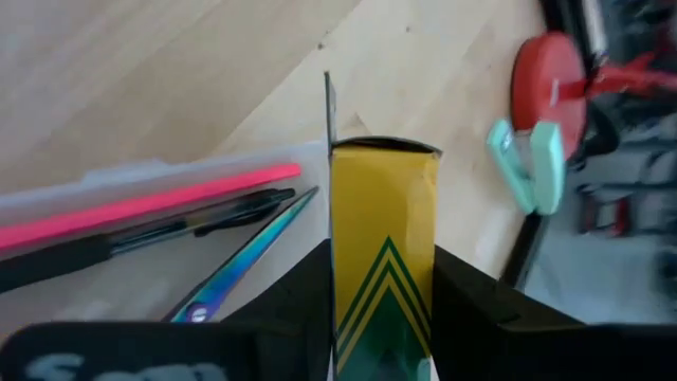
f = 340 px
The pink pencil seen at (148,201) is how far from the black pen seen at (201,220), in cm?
Approximately 2.4cm.
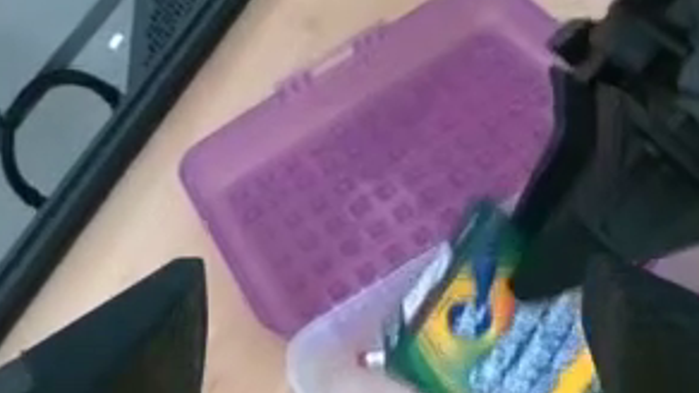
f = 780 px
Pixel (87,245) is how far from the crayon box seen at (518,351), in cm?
Approximately 28.0cm.
